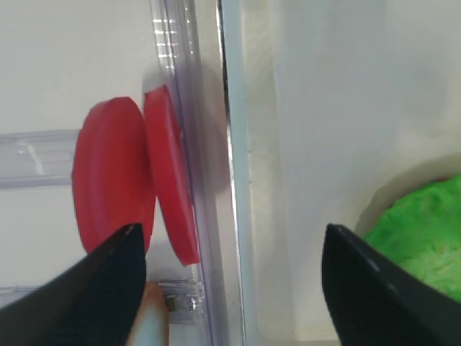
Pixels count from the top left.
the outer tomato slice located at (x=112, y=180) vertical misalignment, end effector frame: up 1.1cm
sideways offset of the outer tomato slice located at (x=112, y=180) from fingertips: left 4.7cm
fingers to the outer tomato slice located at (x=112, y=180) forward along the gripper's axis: 2.3cm
